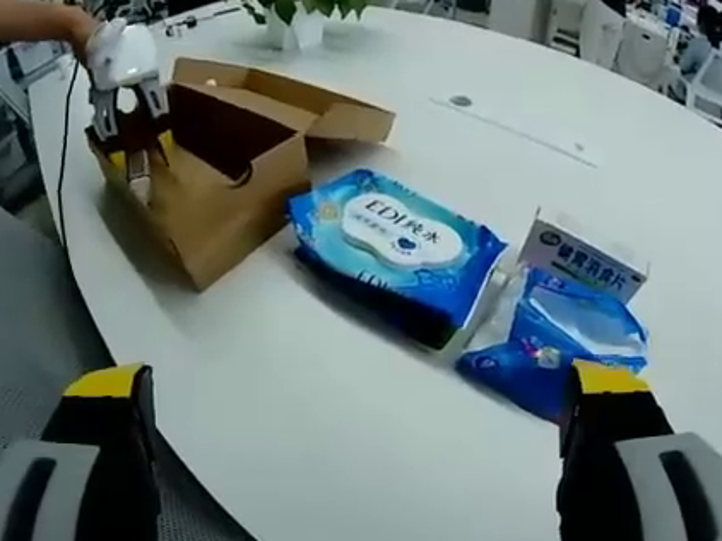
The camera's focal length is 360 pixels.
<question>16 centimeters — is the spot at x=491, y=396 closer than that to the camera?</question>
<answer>no</answer>
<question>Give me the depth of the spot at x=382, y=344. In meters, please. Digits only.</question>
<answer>0.282</answer>
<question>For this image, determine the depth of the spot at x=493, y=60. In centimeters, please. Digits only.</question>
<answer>67.9</answer>
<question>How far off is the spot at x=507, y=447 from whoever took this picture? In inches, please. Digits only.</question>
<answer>8.8</answer>
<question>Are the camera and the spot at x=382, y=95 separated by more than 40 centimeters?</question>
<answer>yes</answer>
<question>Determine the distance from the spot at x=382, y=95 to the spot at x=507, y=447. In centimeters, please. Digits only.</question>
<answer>53.9</answer>
